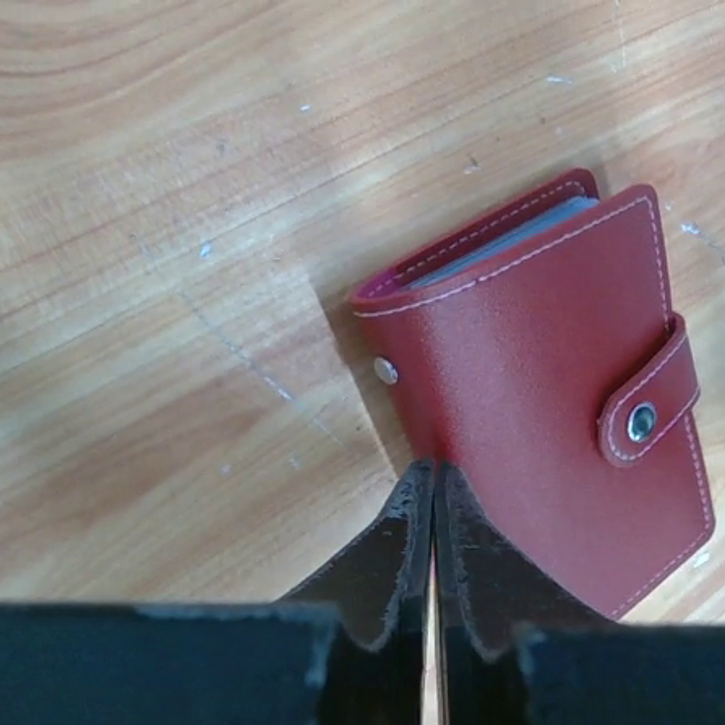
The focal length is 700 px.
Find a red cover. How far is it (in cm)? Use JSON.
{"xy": [536, 344], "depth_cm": 15.1}
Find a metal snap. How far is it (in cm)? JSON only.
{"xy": [644, 414], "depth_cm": 17.0}
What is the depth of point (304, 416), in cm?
15.3
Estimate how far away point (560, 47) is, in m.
0.169
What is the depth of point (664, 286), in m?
0.169
